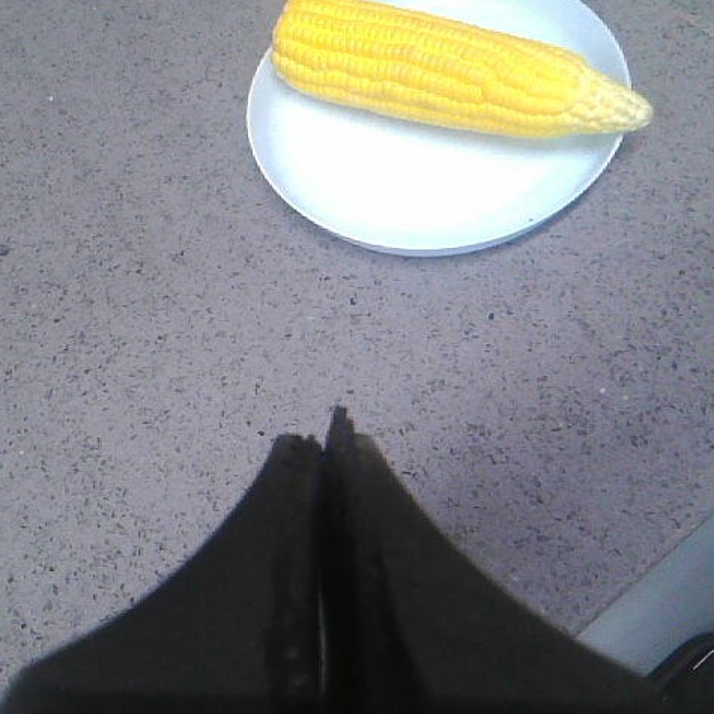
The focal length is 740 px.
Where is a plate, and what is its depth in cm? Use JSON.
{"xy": [397, 187], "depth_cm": 35.6}
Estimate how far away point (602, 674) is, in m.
0.061
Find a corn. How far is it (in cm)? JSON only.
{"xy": [347, 51], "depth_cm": 34.9}
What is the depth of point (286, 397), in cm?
31.6
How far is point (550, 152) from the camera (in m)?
0.352
